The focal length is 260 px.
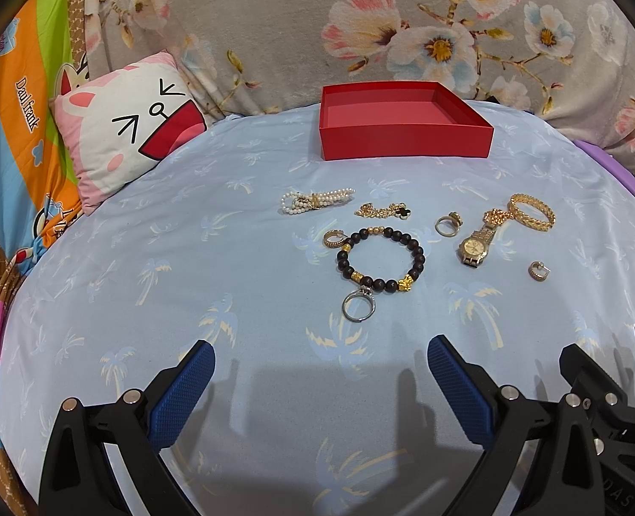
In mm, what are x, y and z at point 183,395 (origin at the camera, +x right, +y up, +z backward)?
(-49, -50, -77)

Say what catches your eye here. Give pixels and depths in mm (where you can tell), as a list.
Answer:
- gold cuff [532,212]: 206 mm
- pearl bracelet [317,198]
- gold watch [475,245]: 172 mm
- floral blanket [404,38]
- silver ring [358,307]
- empty red box [404,133]: 292 mm

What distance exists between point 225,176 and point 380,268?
0.269 m

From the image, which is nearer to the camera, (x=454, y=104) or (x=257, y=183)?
(x=257, y=183)

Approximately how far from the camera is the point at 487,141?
0.919 feet

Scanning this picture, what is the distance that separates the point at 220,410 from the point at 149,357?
0.235 ft

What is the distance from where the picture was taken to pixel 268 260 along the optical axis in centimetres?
20.2

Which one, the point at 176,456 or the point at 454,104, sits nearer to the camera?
the point at 176,456

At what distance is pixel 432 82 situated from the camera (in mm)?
410

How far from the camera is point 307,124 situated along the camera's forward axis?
0.456 m

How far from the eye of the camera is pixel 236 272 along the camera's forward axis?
0.646 ft

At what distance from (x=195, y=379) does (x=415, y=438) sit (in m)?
0.104

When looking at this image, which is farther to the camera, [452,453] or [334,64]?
[334,64]

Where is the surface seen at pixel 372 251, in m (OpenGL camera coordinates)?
(0.042, 0.005, -0.195)

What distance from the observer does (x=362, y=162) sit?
31.5 centimetres

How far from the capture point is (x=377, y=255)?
0.625 feet

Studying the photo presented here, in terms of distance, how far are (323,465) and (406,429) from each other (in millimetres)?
43

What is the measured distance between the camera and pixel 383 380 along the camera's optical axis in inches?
4.86
